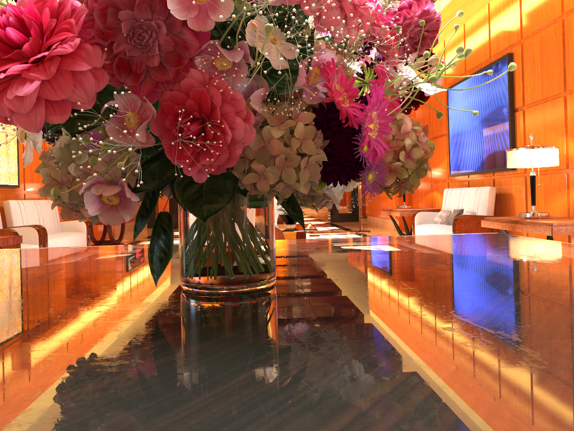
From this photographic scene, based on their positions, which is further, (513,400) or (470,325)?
(470,325)

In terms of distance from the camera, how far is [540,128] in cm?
561

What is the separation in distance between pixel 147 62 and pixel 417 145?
1.26 ft

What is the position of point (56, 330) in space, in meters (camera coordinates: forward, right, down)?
(0.51, -0.24, 0.14)

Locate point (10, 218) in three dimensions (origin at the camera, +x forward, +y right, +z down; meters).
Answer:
(6.86, -3.82, 0.31)

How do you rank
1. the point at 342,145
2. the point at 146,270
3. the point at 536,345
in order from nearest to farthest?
the point at 536,345 → the point at 342,145 → the point at 146,270

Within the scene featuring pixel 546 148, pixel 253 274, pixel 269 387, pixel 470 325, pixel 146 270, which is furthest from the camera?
pixel 546 148

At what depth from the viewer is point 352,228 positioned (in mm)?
12983

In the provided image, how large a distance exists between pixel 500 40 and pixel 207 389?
23.2 ft

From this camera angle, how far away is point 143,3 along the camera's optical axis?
474 millimetres

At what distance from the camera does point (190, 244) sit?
2.25 feet

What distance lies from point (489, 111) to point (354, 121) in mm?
6779

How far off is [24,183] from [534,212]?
7.30 metres

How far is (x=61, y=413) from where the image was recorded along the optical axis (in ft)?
1.01

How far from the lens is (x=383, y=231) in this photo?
11706 millimetres

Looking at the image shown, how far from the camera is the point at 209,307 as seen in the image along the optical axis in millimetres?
599

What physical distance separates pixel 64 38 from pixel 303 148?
0.87 ft

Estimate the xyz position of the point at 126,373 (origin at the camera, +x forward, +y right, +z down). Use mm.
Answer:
(377, -121, 135)

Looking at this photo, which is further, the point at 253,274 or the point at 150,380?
the point at 253,274

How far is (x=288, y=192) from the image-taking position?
1.87ft

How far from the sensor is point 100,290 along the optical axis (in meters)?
0.73

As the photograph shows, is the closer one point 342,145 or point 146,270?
point 342,145

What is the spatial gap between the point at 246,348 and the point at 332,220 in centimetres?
1593
